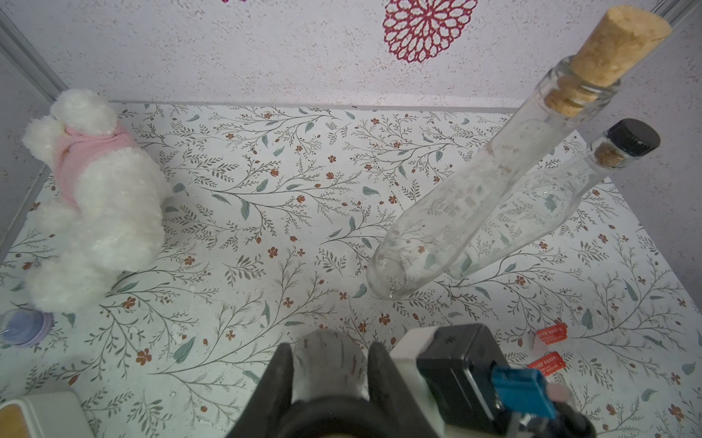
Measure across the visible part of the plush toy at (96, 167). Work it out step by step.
Real size: about 24.1 cm
Opposite edges: (95, 93), (100, 298)
Apparent size = sqrt((100 - 95)^2 + (298 - 93)^2) = 205 px
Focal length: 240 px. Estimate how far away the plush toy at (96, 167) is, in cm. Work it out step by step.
Distance from the camera = focal length * real size / apparent size = 240 * 24.1 / 205 = 28.2 cm
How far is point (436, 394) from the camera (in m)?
0.11
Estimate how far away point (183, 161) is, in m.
0.46
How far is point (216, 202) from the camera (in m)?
0.42
